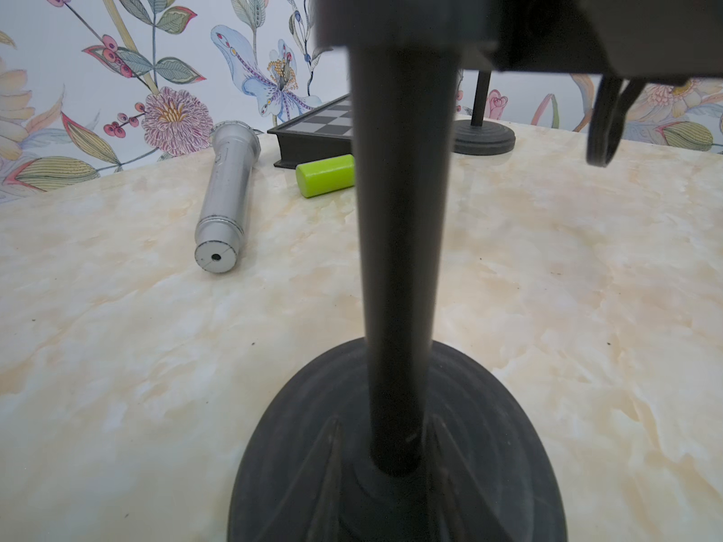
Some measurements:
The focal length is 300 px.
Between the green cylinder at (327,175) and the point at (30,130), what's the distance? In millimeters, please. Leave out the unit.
318
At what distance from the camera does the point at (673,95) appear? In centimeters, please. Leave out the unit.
42.8
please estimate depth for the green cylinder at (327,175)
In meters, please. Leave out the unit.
0.303
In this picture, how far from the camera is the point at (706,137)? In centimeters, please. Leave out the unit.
42.4
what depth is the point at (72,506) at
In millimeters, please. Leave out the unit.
122
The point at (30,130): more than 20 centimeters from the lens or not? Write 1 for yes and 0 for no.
1
